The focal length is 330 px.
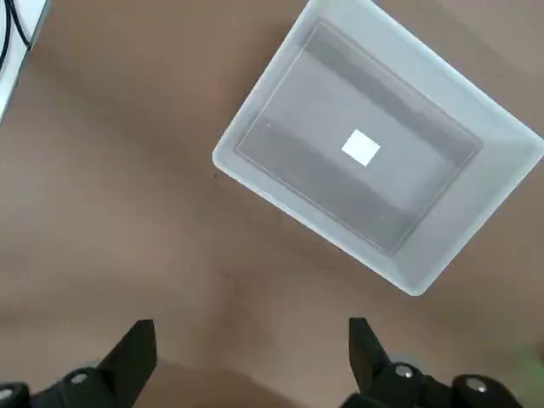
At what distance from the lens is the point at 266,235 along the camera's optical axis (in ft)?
1.672

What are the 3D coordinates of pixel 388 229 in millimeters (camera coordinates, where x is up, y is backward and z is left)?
(-36, -504, -176)

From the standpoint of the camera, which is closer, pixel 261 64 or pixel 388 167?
pixel 261 64

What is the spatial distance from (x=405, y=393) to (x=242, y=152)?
0.418 meters

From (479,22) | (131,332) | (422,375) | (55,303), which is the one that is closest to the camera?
(422,375)

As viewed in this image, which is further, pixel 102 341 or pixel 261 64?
pixel 102 341

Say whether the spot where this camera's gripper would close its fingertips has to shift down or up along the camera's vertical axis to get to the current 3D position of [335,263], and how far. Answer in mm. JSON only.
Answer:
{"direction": "down", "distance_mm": 38}

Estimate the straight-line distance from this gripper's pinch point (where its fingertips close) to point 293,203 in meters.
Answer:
0.286

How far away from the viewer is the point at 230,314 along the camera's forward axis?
54.4 cm

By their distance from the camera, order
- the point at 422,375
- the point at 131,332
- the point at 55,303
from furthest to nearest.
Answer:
the point at 55,303 > the point at 131,332 > the point at 422,375

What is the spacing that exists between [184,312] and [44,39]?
446mm

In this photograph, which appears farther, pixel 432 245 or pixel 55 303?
pixel 55 303

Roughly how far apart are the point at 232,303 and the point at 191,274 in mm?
81

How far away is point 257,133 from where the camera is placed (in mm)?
470

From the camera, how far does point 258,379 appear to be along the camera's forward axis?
0.575 metres

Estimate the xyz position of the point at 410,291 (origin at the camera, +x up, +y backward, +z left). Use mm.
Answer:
(-112, -424, -177)

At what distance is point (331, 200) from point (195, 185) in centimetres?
20.4

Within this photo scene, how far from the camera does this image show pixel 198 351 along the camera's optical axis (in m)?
0.562

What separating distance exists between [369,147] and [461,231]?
6.50 inches

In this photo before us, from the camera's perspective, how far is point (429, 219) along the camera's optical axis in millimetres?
487

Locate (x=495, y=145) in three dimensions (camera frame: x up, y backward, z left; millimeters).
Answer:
(81, -442, -302)

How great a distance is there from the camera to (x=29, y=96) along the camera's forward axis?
46.2cm

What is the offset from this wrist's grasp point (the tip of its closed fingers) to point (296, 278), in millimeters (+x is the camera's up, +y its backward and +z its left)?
(-62, -372, -45)

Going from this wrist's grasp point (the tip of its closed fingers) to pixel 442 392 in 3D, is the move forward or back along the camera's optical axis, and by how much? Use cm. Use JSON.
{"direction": "back", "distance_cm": 6.2}

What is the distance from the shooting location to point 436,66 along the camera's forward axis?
14.43 inches

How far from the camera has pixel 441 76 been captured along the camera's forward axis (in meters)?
0.377

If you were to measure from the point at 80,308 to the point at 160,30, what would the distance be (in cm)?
45.3
